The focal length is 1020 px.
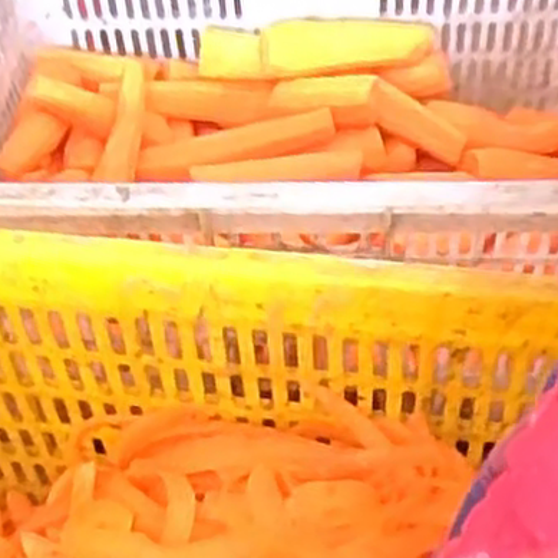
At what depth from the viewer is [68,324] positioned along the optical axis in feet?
1.847

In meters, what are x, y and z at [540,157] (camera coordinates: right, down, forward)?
(0.218, -0.102, 0.845)

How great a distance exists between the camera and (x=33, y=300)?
549 mm

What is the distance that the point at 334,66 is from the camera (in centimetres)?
85.2

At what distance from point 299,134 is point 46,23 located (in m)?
0.248

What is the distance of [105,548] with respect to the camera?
51.0 cm

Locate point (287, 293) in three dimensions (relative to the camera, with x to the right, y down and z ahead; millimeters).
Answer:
(4, 7, 516)

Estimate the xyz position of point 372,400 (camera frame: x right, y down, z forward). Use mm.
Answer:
(53, 69, 571)

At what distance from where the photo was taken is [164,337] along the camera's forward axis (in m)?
0.560

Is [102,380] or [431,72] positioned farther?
[431,72]

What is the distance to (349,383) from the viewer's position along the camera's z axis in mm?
564

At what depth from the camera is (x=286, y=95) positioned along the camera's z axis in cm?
84.4

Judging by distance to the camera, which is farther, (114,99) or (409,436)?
(114,99)

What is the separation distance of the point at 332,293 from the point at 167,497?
0.144 metres

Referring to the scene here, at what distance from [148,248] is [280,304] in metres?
0.073

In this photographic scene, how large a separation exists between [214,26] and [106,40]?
9.8cm

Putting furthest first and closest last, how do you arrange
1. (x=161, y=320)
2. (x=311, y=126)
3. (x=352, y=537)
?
(x=311, y=126) → (x=161, y=320) → (x=352, y=537)

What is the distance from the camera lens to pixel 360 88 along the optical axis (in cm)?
81.4

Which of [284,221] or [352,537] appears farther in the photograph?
[284,221]

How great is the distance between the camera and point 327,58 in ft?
2.789

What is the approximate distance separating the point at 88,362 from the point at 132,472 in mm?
68

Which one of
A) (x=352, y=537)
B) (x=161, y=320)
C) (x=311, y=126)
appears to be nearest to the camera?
(x=352, y=537)

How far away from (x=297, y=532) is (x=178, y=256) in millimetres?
149
